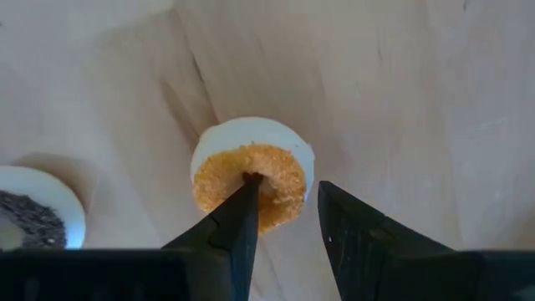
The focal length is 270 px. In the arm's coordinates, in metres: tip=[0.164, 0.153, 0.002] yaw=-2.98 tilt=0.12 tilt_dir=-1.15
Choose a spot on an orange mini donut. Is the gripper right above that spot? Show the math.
Orange mini donut: at (276, 145)
Going straight down, the gripper lands at: (294, 197)
Error right in the image ~ -0.007 m
Error up in the image ~ 0.022 m
Image right, in the arm's axes = (cos(yaw), sin(yaw)) = (cos(-2.98), sin(-2.98)) = (-0.987, -0.161)
Image up, in the arm's axes = (-sin(yaw), cos(yaw)) = (0.161, -0.987)
Move = error right * image right + error up * image up = -0.007 * (-0.987, -0.161) + 0.022 * (0.161, -0.987) = (0.010, -0.021) m
New position = tip + move = (0.164, 0.153) + (0.010, -0.021) = (0.174, 0.132) m
Length of the move = sqrt(0.010**2 + (-0.021)**2) = 0.023 m
Lined up (within 0.02 m)? 0.023 >= 0.02, so no
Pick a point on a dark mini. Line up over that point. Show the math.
Dark mini: at (29, 221)
Going straight down, the gripper lands at: (294, 197)
Error right in the image ~ -0.100 m
Error up in the image ~ -0.006 m
Image right, in the arm's axes = (cos(yaw), sin(yaw)) = (cos(-2.98), sin(-2.98)) = (-0.987, -0.161)
Image up, in the arm's axes = (-sin(yaw), cos(yaw)) = (0.161, -0.987)
Move = error right * image right + error up * image up = -0.100 * (-0.987, -0.161) + (-0.006) * (0.161, -0.987) = (0.098, 0.022) m
New position = tip + move = (0.164, 0.153) + (0.098, 0.022) = (0.262, 0.175) m
Length of the move = sqrt(0.098**2 + 0.022**2) = 0.100 m
Lined up before the move (within 0.02 m)? 0.100 >= 0.02, so no
